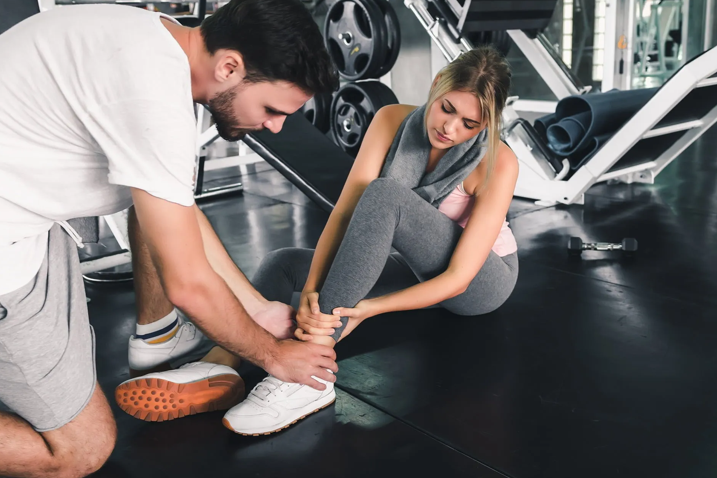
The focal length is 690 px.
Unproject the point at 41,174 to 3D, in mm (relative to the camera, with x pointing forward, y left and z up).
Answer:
(1103, 506, 102)

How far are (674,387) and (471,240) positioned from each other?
557mm

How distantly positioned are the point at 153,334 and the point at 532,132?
2.13m

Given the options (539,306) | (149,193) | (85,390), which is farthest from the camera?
(539,306)

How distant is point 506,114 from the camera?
3145mm

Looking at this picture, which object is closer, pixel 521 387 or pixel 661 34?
pixel 521 387

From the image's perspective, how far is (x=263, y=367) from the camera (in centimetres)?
128

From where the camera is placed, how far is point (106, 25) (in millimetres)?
1039

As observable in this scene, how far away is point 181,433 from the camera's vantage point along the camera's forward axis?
4.75 feet

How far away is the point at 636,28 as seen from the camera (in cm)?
493

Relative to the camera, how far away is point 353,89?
3.69 metres

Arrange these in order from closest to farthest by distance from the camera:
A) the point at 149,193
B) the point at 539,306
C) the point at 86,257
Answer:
the point at 149,193 → the point at 539,306 → the point at 86,257

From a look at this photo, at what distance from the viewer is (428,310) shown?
80.5 inches

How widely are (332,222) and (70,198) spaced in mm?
690

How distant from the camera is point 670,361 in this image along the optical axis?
1.65 m

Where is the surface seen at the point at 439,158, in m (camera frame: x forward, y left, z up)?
(1.79, -0.21, 0.21)

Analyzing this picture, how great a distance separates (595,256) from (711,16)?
548cm

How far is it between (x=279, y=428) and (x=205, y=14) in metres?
3.13

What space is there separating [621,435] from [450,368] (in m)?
0.44

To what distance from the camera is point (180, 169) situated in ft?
3.39

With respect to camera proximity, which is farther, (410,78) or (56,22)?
(410,78)

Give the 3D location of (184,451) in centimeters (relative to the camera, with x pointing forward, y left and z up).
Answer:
(138, 35, -43)

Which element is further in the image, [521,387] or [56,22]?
[521,387]
